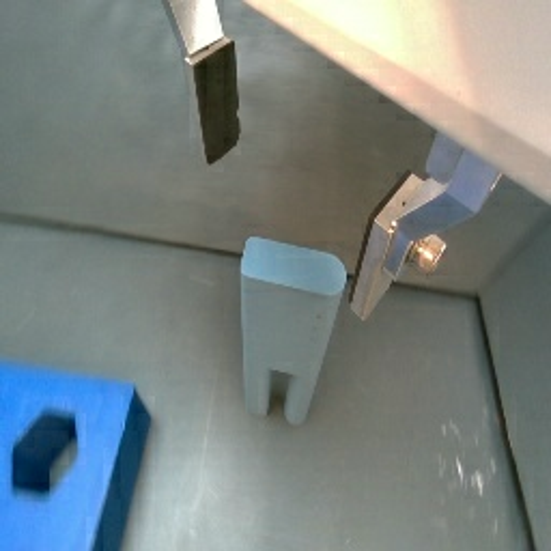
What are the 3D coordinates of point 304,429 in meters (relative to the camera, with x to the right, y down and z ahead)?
(0.030, 0.097, 0.281)

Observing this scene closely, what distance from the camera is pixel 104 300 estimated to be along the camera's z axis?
0.329 meters

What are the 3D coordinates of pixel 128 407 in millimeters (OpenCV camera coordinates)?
(-99, 70, 234)

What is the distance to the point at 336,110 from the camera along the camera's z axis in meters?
0.318

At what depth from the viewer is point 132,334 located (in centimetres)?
31.4

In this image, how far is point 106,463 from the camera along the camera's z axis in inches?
8.52

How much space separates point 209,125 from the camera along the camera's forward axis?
0.123m

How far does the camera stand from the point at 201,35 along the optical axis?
0.110m

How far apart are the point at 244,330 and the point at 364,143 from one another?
7.89 inches

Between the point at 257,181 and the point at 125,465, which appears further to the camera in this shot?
the point at 257,181

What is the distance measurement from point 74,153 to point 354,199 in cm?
29.0

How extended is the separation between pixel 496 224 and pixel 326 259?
0.247 meters

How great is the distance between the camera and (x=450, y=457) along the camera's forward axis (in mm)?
274

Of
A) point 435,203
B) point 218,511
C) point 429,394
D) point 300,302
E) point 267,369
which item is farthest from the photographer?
point 429,394

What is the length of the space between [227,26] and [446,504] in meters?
0.362

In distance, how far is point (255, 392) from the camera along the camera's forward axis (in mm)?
255

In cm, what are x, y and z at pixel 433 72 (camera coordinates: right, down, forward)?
(3.4, -3.1, 6.8)

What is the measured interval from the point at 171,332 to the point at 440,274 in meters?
0.269

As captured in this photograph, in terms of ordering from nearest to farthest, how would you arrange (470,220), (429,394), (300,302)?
(300,302)
(429,394)
(470,220)

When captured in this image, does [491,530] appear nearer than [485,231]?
Yes

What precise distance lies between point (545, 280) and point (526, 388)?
0.078 m

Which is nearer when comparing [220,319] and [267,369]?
[267,369]

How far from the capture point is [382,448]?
0.276 meters
